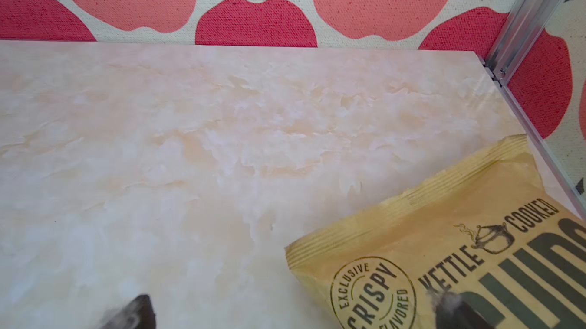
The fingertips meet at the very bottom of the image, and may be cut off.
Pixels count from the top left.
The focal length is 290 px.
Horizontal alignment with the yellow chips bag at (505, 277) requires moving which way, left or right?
right
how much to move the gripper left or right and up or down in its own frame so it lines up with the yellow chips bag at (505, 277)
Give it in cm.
12.0cm right, 4.4cm down
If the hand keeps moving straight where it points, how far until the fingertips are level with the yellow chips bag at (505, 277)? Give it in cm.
about 5.5cm
